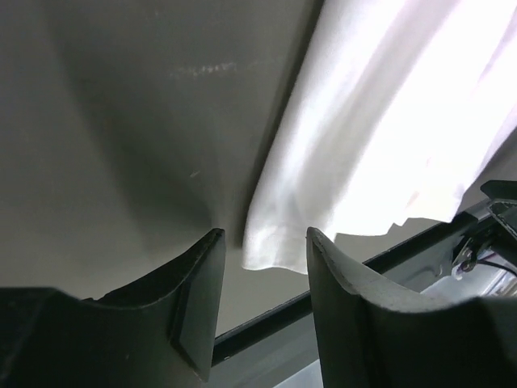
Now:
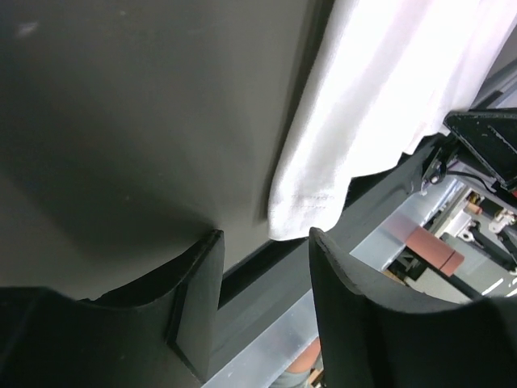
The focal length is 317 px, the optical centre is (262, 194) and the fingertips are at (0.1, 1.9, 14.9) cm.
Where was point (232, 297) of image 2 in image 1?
[253, 343]
